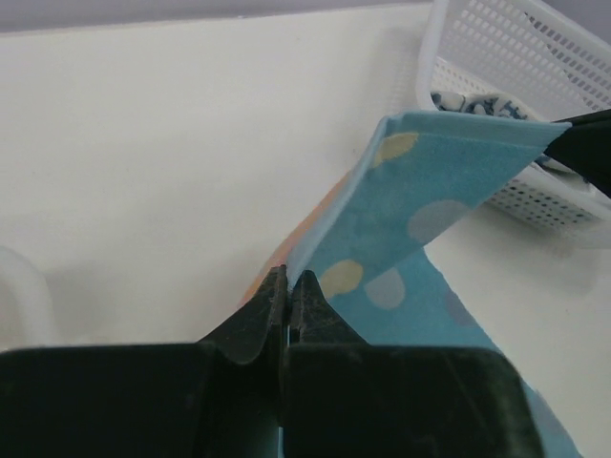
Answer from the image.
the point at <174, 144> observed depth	34.3 centimeters.
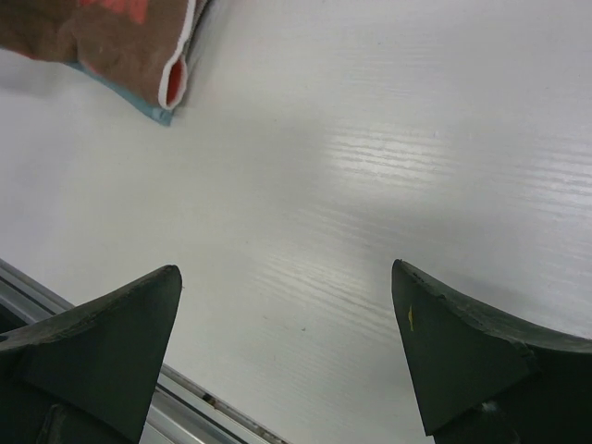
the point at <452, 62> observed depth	18.8 centimeters.
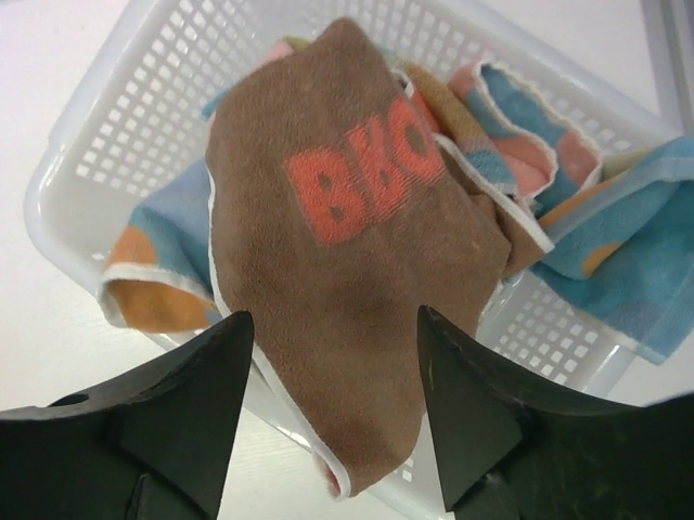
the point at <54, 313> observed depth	37.3 centimeters.
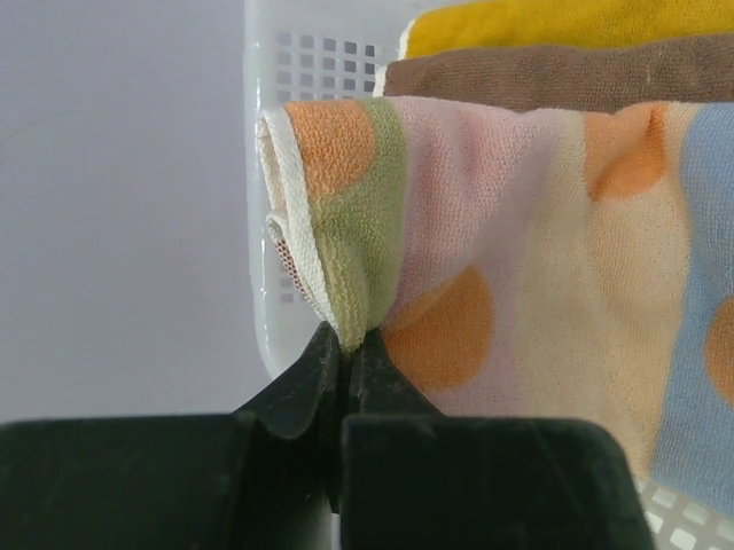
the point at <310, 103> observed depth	11.7 centimeters.
